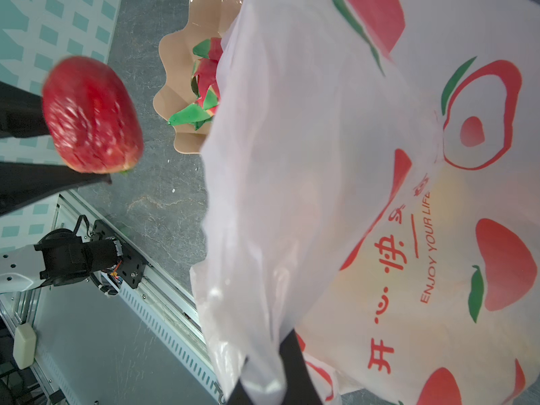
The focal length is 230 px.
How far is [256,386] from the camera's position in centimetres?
6.2

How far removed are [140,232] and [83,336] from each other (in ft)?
1.166

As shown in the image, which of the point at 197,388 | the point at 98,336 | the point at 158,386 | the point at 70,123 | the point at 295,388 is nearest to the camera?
the point at 295,388

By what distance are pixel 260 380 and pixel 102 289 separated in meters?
0.666

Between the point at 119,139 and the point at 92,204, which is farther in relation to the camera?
the point at 92,204

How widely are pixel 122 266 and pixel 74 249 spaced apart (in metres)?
0.112

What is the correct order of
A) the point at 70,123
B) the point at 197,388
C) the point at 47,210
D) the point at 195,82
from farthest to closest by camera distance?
the point at 47,210, the point at 197,388, the point at 195,82, the point at 70,123

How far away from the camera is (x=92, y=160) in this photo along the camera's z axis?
15.2 cm

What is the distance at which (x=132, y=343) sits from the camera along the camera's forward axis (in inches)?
21.08

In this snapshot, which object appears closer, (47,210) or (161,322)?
(161,322)

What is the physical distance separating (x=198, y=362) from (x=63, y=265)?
0.297m

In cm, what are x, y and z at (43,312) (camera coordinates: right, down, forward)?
(-69.4, 31.4, 72.7)

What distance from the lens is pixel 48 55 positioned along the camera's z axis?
54.8cm

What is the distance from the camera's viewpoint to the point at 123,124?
5.85 inches

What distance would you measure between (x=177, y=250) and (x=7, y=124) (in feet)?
1.163

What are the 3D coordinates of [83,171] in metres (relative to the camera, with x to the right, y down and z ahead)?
(-0.126, -0.020, 0.156)

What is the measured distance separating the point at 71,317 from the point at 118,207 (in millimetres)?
357

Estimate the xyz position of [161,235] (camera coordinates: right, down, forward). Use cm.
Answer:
(-22.8, 6.4, 49.0)

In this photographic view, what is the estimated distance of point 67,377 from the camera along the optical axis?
0.663m

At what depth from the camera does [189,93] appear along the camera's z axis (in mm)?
415

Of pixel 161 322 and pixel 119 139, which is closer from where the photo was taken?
pixel 119 139

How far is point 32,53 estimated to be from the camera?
525 millimetres

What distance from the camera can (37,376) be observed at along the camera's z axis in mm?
742
